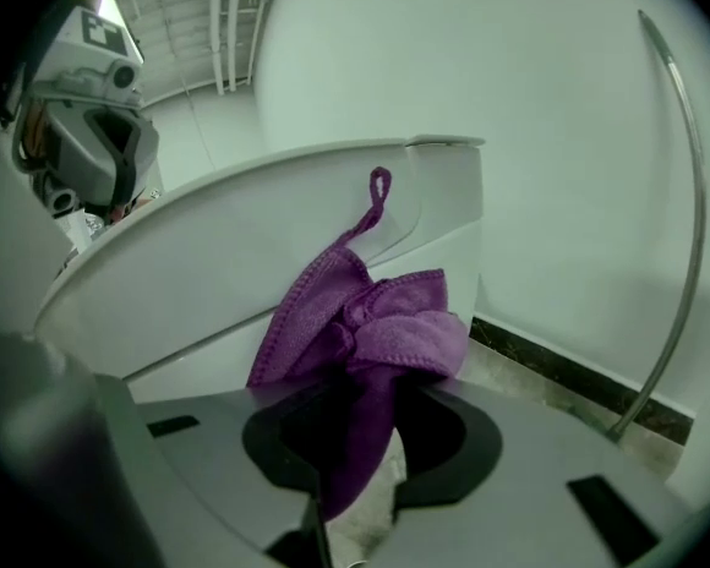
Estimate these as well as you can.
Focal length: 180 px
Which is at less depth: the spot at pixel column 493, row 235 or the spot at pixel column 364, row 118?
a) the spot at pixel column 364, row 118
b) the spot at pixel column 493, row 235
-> b
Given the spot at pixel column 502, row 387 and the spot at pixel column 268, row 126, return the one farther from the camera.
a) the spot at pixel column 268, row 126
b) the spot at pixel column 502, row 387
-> a
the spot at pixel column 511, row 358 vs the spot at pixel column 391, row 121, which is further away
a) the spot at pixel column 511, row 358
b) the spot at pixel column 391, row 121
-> b
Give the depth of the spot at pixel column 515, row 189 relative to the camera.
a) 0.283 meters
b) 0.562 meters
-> a
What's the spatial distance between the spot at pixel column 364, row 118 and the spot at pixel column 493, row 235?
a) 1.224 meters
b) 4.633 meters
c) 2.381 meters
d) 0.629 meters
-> d
